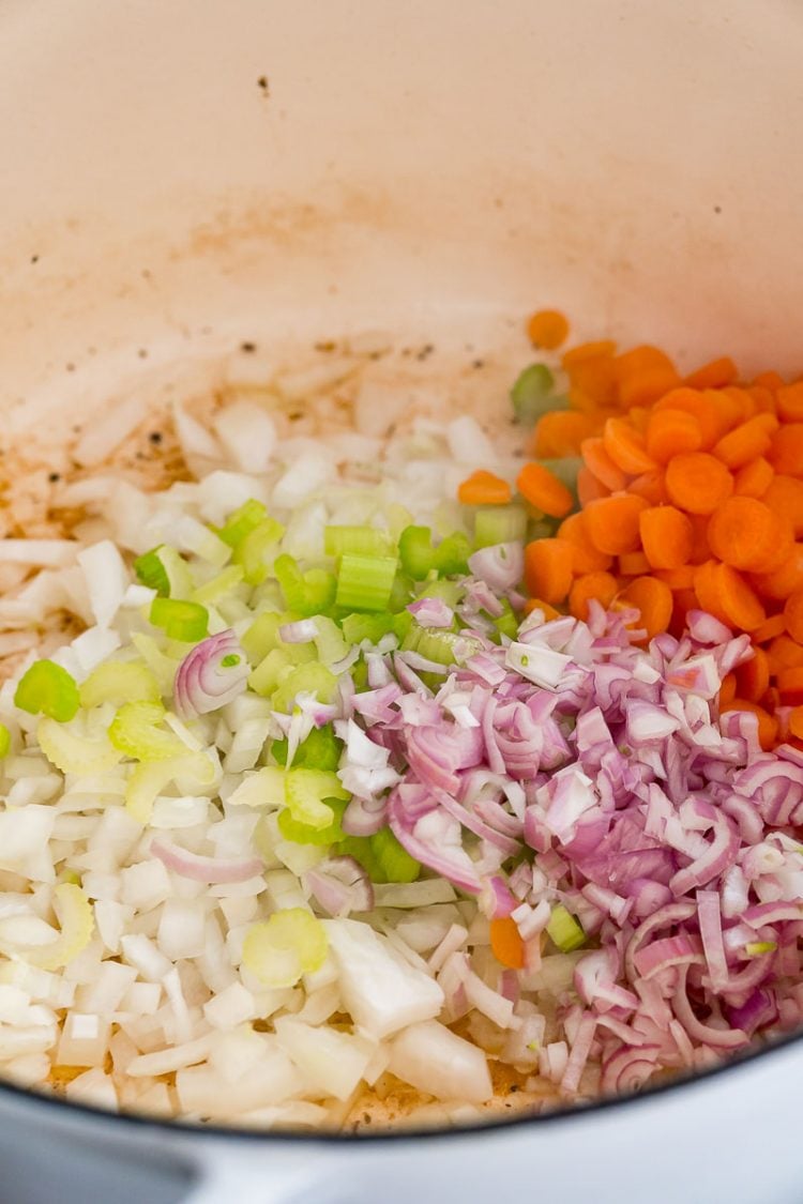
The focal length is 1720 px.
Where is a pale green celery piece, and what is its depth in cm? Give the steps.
Position in the image: (119, 684)
Edge pixels: (78, 687), (156, 681)
Apparent span = √((156 − 78)² + (687 − 681)²) = 78 px
Physical span ≈ 1.6 cm
Distance from the camera = focal length × physical span ÷ apparent span = 1720 × 1.6 ÷ 78 = 35.3 cm
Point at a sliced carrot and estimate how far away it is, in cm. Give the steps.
Position in the image: (746, 533)
Edge pixels: (709, 521), (790, 545)
Apparent span = √((790 − 709)² + (545 − 521)²) = 84 px
Physical span ≈ 1.8 cm
Distance from the camera = focal length × physical span ÷ apparent span = 1720 × 1.8 ÷ 84 = 36.9 cm
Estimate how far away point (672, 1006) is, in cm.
32.3
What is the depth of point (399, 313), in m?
0.43
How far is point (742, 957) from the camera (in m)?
0.32
